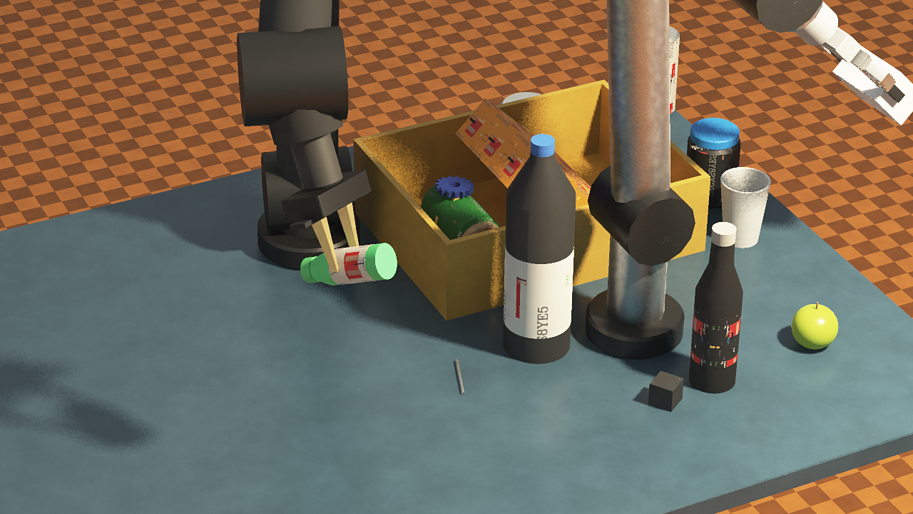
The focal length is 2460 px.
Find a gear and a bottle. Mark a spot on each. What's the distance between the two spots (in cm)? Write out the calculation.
Gear: pixel (454, 187), depth ≈ 340.2 cm
Bottle: pixel (538, 258), depth ≈ 310.8 cm
Offset across the image ≈ 14.4 cm
Depth offset = 340.2 − 310.8 = 29.4 cm
Total distance = √(offset across the image² + depth offset²) = √(14.4² + 29.4²) = 32.7 cm
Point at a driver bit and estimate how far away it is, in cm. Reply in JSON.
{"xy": [459, 376], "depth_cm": 316.7}
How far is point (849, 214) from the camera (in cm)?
477.5
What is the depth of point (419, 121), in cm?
506.4
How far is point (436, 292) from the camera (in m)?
3.288
